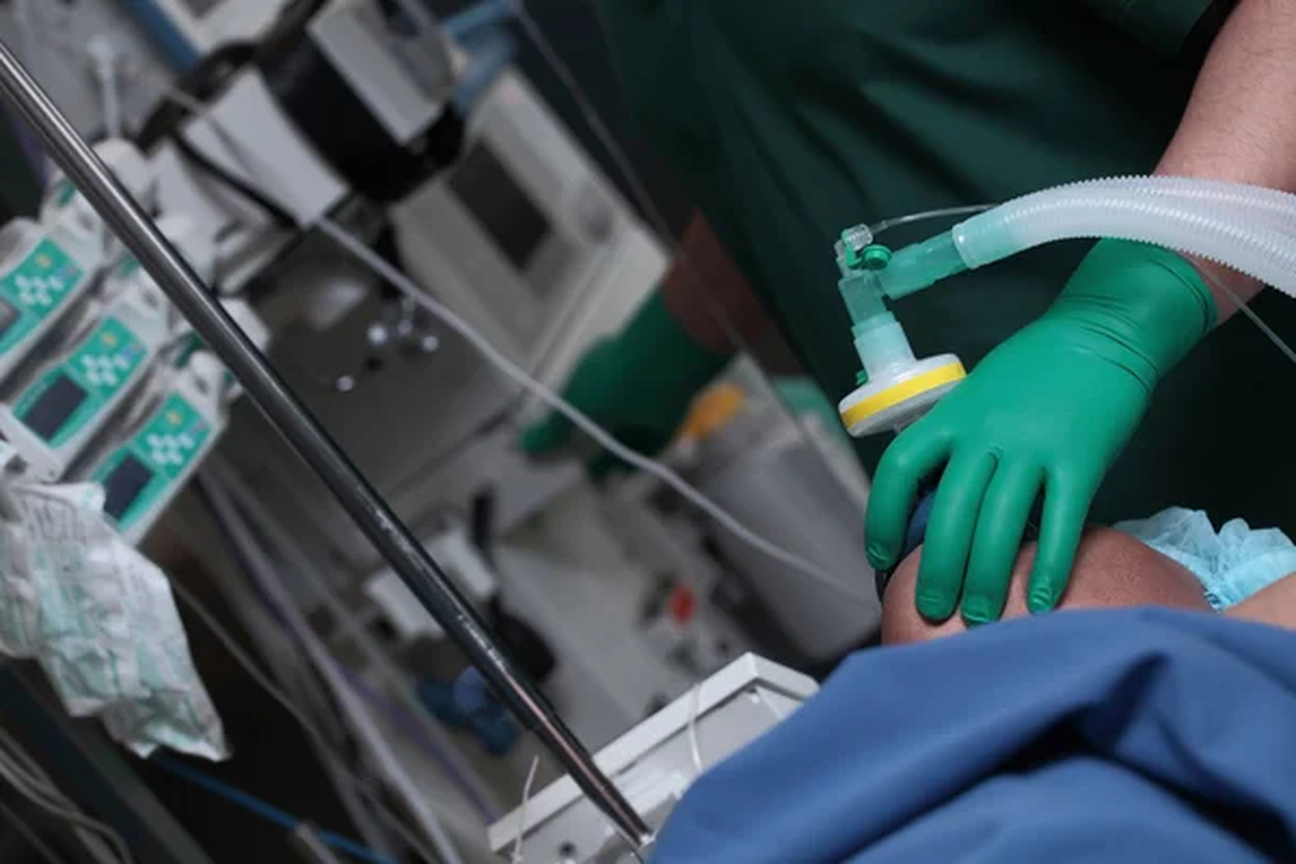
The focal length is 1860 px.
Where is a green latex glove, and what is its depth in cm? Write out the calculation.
Pixel: (1035, 430)
Edge pixels: (919, 608), (1173, 253)
Size in the image = √((1173 − 919)² + (608 − 253)²) = 437 px
Real size ≈ 21.0 cm
Depth = focal length × real size / size in the image = 1860 × 21.0 / 437 = 89.4 cm
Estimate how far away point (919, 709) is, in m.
0.76
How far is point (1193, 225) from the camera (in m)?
0.87
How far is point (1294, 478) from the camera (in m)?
1.06
